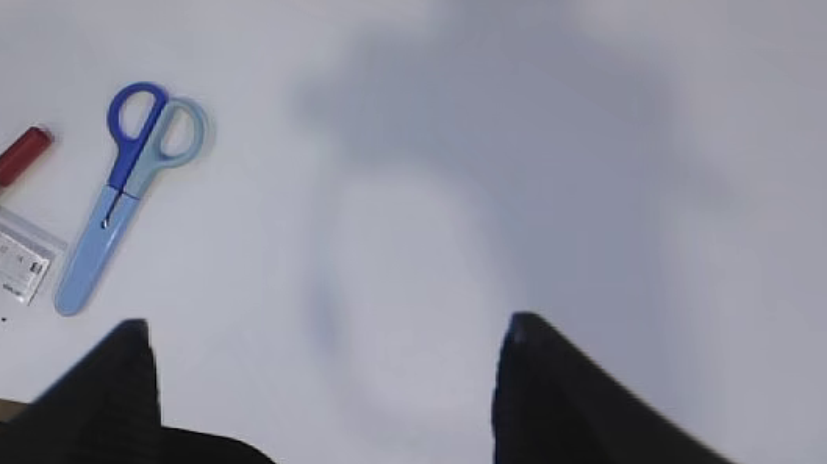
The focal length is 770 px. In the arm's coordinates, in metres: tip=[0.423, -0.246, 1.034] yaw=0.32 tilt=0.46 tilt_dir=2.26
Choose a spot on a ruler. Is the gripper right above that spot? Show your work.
Ruler: pixel (5, 252)
Going straight down, the gripper lands at: (402, 231)
Offset right in the image ≈ -0.204 m
Offset up in the image ≈ -0.011 m
Image right, in the arm's axes = (cos(yaw), sin(yaw)) = (cos(0.32), sin(0.32)) = (0.949, 0.315)
Image up, in the arm's axes = (-sin(yaw), cos(yaw)) = (-0.315, 0.949)
Move = offset right * image right + offset up * image up = -0.204 * (0.949, 0.315) + (-0.011) * (-0.315, 0.949) = (-0.190, -0.075) m
Goal = tip + move = (0.423, -0.246) + (-0.190, -0.075) = (0.233, -0.321) m
Distance to move = sqrt((-0.190)^2 + (-0.075)^2) = 0.204 m
Lined up (within 0.02 m)? 0.204 >= 0.02, so no
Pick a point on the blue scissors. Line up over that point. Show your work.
Blue scissors: pixel (141, 160)
Going straight down, the gripper lands at: (402, 231)
Offset right in the image ≈ -0.129 m
Offset up in the image ≈ 0.036 m
Image right, in the arm's axes = (cos(yaw), sin(yaw)) = (cos(0.32), sin(0.32)) = (0.949, 0.315)
Image up, in the arm's axes = (-sin(yaw), cos(yaw)) = (-0.315, 0.949)
Move = offset right * image right + offset up * image up = -0.129 * (0.949, 0.315) + 0.036 * (-0.315, 0.949) = (-0.134, -0.006) m
Goal = tip + move = (0.423, -0.246) + (-0.134, -0.006) = (0.289, -0.252) m
Distance to move = sqrt((-0.134)^2 + (-0.006)^2) = 0.134 m
Lined up already (within 0.02 m)? 0.134 >= 0.02, so no
